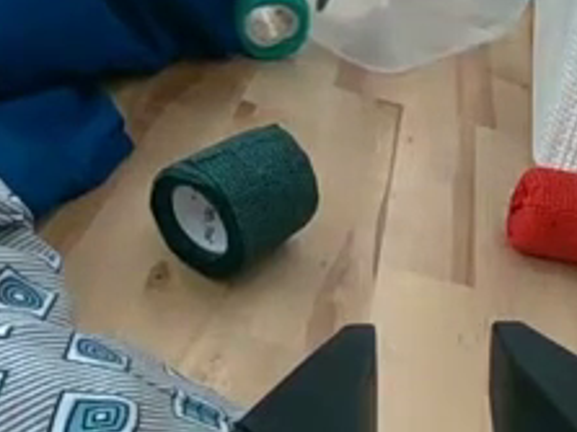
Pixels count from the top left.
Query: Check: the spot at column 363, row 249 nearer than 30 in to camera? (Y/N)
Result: Y
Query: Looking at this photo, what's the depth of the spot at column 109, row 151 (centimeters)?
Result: roughly 38.1 cm
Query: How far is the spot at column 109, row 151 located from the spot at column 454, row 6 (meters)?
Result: roughly 0.317 m
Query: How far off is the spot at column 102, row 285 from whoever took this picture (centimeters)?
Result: roughly 32.3 cm
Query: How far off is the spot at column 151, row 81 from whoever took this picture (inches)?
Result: roughly 17.9 in
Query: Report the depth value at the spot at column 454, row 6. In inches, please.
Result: roughly 23.4 in
